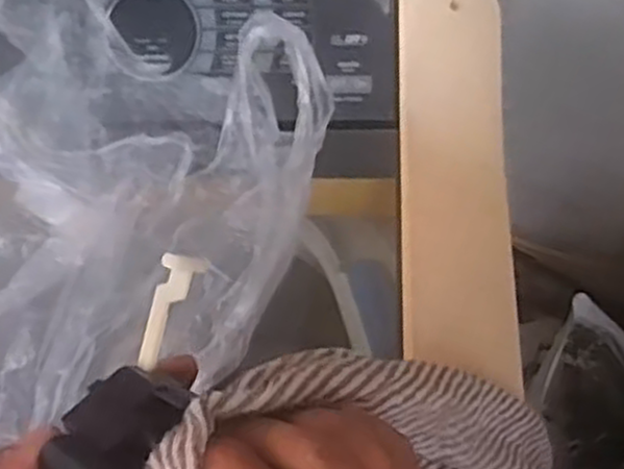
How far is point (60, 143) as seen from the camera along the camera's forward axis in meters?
0.609

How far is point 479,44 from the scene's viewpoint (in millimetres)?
607

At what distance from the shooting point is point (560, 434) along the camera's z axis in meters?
1.154

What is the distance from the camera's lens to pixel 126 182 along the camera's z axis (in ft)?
1.817

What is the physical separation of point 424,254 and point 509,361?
0.101 metres

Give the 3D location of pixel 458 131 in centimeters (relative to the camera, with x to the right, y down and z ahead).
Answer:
(11.3, -7.7, 60.1)

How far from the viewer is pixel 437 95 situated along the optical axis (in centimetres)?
60.6

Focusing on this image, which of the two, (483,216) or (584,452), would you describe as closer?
(483,216)

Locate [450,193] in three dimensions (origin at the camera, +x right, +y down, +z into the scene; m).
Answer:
(0.105, -0.030, 0.592)

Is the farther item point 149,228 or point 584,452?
point 584,452

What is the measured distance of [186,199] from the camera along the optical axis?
23.22 inches

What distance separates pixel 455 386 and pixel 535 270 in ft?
3.736

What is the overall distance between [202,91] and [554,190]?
918 millimetres

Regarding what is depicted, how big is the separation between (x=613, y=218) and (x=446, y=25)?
85.1 centimetres

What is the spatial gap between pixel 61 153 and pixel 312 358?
13.14 inches

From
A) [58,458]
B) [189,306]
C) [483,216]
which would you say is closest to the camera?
[58,458]

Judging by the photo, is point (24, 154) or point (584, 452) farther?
point (584, 452)

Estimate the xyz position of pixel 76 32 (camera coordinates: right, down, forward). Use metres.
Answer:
(-0.173, -0.149, 0.625)

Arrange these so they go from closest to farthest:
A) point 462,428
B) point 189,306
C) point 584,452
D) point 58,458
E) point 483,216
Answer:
point 58,458 → point 462,428 → point 189,306 → point 483,216 → point 584,452

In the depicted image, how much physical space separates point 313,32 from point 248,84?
74mm

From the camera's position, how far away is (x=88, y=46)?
2.061ft

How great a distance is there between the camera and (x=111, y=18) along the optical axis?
62.9 cm

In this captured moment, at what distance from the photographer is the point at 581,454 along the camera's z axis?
3.677 feet
